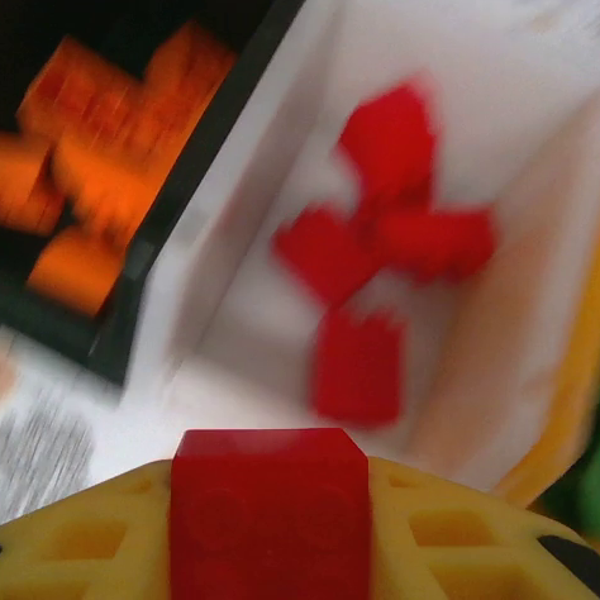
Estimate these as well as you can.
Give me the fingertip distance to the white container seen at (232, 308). Something like 13.2 cm.
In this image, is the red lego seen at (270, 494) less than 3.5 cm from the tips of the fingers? yes
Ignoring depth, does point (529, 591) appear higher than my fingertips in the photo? No.
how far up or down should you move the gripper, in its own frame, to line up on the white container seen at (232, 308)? Shift 2.7 cm down.
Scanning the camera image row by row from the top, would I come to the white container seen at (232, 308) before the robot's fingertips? Yes.
